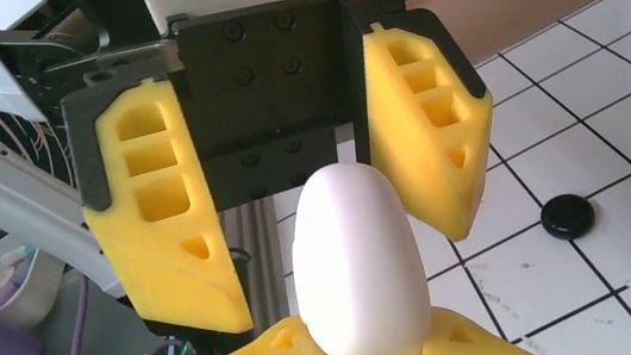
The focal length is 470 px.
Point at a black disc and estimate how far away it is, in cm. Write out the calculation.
Location: (567, 217)
Edges: (541, 217), (594, 217)
Apparent size = 594 − 541 = 53 px
True size ≈ 4.8 cm
Distance from the camera = focal length × true size / apparent size = 470 × 4.8 / 53 = 42.6 cm
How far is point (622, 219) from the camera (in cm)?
44.0
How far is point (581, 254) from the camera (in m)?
0.436
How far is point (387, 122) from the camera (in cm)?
13.2
